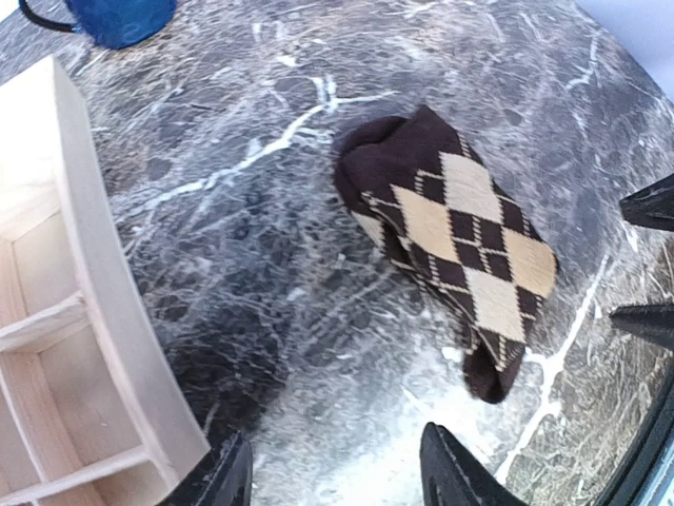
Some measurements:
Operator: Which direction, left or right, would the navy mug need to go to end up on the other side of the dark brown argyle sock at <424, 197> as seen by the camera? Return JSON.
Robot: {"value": "right"}
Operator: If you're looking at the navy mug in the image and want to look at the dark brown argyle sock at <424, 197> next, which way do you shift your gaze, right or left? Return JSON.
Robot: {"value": "right"}
